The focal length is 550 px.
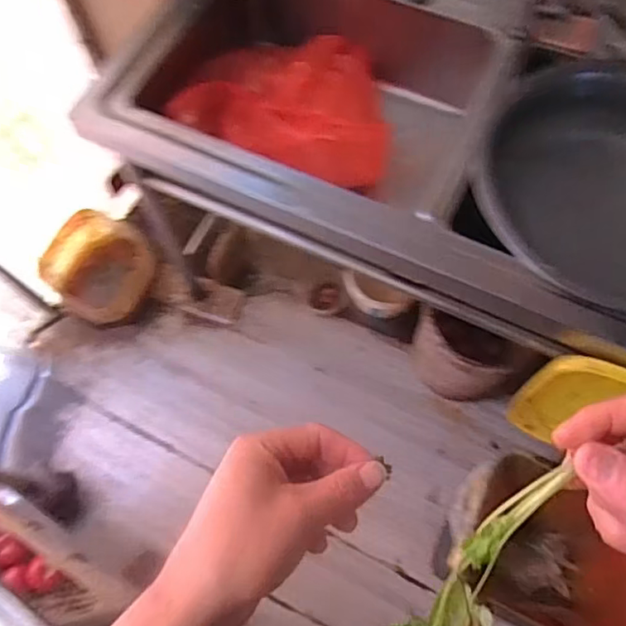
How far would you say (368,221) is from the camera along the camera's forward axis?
814 mm

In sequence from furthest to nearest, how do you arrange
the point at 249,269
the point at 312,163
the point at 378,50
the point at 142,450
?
the point at 249,269 > the point at 142,450 > the point at 378,50 > the point at 312,163

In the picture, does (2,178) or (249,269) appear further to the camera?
(249,269)

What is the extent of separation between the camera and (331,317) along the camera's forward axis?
1521 mm

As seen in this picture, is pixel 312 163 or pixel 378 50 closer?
pixel 312 163

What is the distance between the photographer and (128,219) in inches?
65.22

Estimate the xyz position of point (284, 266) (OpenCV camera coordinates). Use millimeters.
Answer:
(-83, -136, 1593)

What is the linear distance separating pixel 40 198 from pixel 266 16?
2.416 feet

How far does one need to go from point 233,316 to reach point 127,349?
0.31 meters

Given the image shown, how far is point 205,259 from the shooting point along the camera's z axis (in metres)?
1.63

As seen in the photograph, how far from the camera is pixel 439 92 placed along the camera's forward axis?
1.06 metres

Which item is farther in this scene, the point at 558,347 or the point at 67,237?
the point at 67,237

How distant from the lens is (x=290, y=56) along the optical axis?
1.08 m

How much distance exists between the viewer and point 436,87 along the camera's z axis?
1.06 m

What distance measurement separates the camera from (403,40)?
1.04m

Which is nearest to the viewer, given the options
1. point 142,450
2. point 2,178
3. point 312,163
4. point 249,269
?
point 312,163

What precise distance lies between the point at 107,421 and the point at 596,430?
138.4cm

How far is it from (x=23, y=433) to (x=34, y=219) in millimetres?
556

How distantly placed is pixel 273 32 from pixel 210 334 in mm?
818

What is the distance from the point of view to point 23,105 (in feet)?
4.06

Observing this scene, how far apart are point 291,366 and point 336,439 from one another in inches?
46.39

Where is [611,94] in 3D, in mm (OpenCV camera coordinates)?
(456, -333, 838)

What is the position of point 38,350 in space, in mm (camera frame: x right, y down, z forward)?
(-754, 103, 1507)
